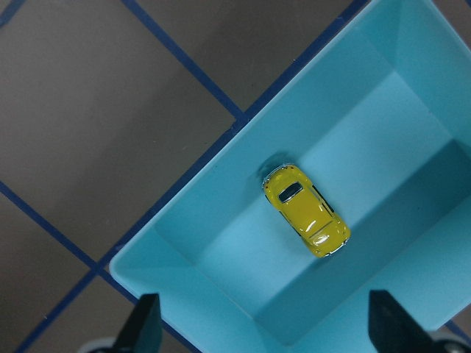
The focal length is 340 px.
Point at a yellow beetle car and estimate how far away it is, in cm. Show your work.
Location: (288, 189)
Opposite edges: (272, 170), (338, 249)
Apparent size = √((338 - 272)² + (249 - 170)²) = 103 px
Actual size ≈ 10.2 cm
Depth = focal length × actual size / apparent size = 340 × 10.2 / 103 = 33.7 cm
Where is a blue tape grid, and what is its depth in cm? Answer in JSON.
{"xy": [243, 117], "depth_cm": 35.5}
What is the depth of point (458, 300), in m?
0.29
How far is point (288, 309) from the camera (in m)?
0.40
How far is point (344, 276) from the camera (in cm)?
38.7
